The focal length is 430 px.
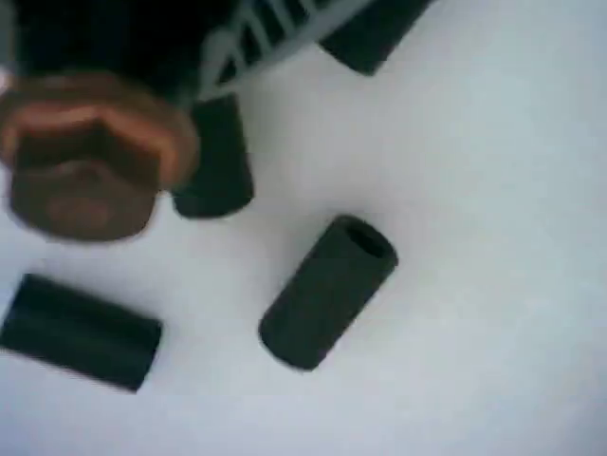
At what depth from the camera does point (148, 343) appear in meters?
0.20

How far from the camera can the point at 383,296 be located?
8.85 inches
